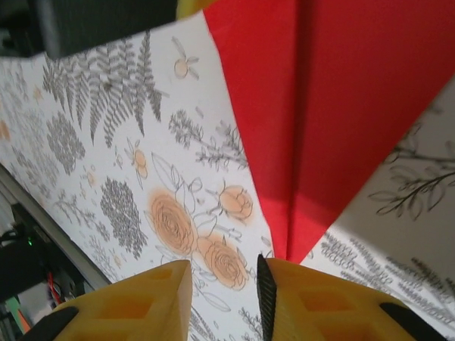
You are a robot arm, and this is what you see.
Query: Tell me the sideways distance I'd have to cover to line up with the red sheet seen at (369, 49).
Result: It comes to 40 mm to the right.
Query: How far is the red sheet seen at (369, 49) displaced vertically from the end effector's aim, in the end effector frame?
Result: Moving 65 mm up aligns it.
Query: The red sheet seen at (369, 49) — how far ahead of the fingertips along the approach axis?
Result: 18 mm from the fingertips.
